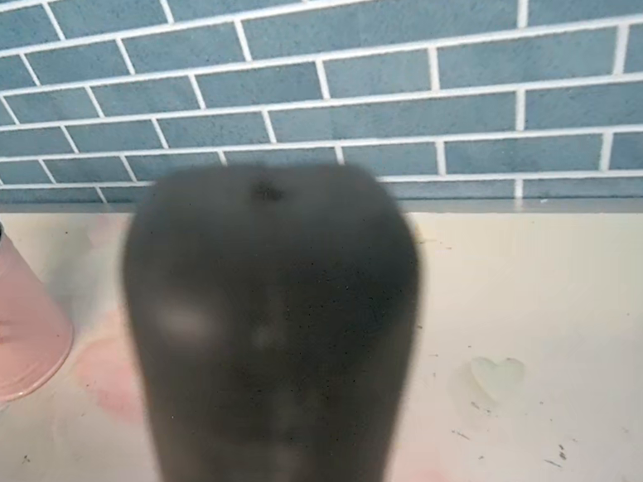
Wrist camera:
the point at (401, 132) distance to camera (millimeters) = 508
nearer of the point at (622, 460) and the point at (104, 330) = point at (622, 460)
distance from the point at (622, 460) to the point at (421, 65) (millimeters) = 290
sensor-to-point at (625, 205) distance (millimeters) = 479
